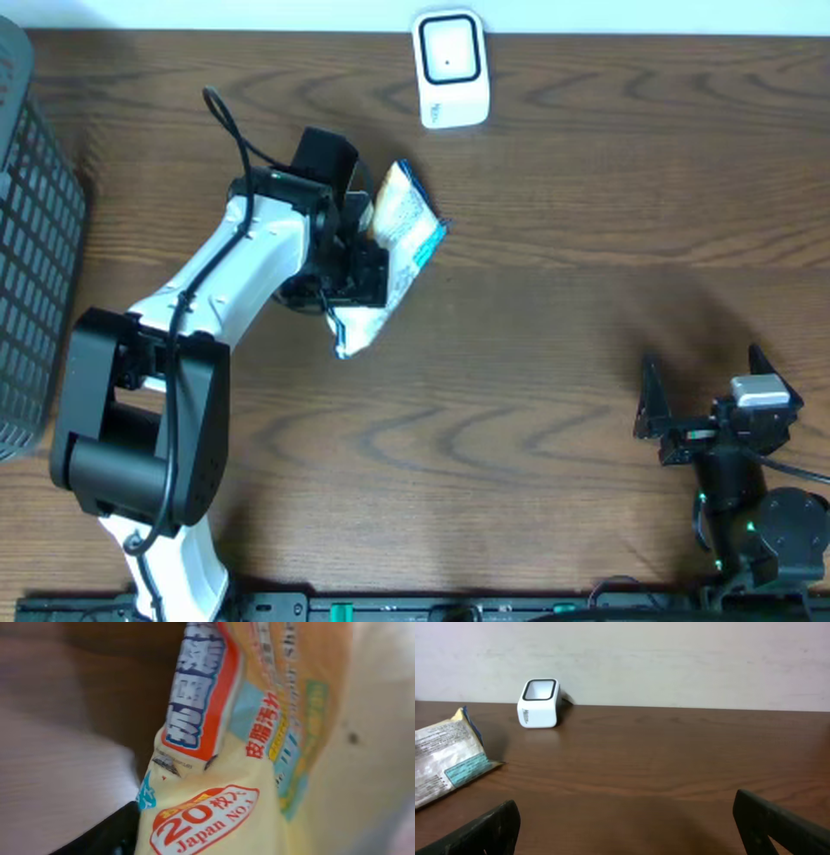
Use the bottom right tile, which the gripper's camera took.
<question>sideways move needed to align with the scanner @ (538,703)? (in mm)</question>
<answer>left: 188 mm</answer>
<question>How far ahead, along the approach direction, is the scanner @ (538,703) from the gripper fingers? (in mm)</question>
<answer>about 389 mm</answer>
